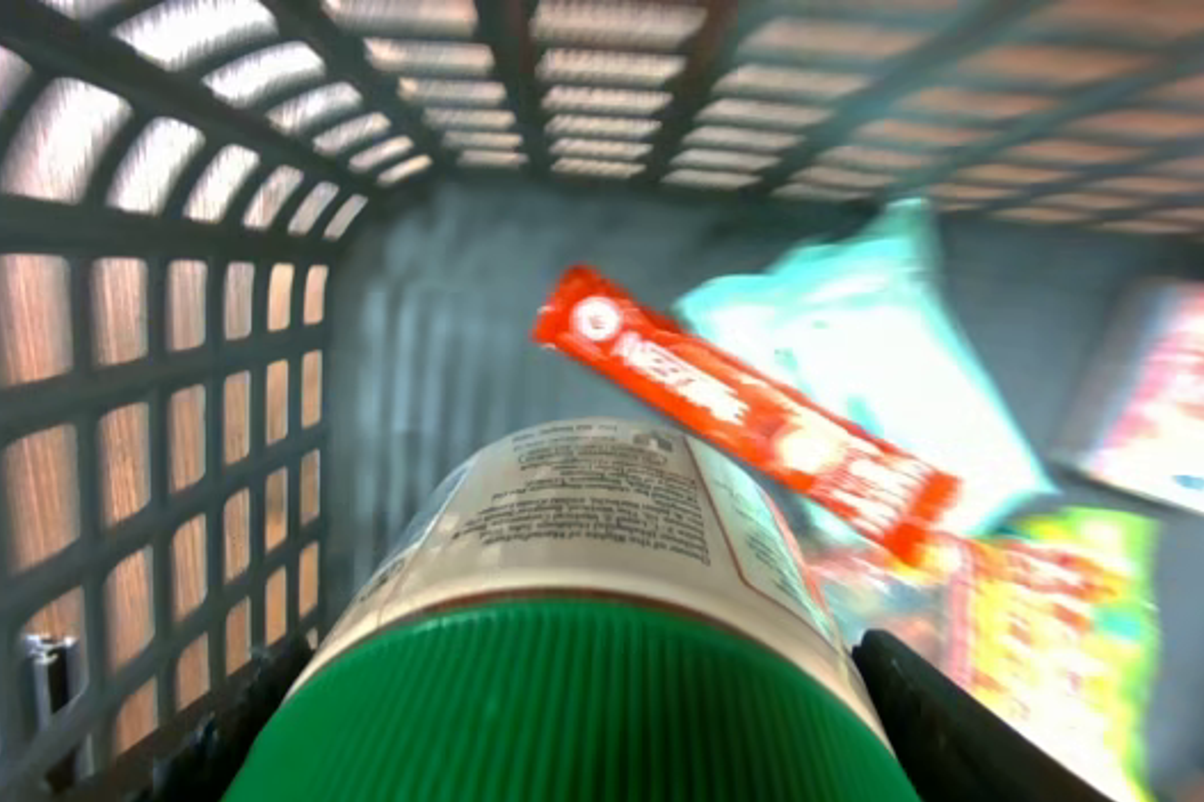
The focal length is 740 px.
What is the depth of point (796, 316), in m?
0.244
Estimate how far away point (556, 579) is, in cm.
7.1
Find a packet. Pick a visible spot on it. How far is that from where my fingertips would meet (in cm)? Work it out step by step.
Where the fingertips would meet: pixel (586, 674), depth ≈ 9.5 cm
Packet: pixel (752, 414), depth ≈ 24.9 cm
Ahead = object depth − fingertip depth = 24.9 − 9.5 = 15.4 cm
Right of the fingertips ≈ 5.4 cm
Down from the fingertips ≈ -3.3 cm
Total distance = √(ahead² + right² + down²) = √(15.4² + 5.4² + (-3.3)²) = 16.6 cm
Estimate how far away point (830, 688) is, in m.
0.068
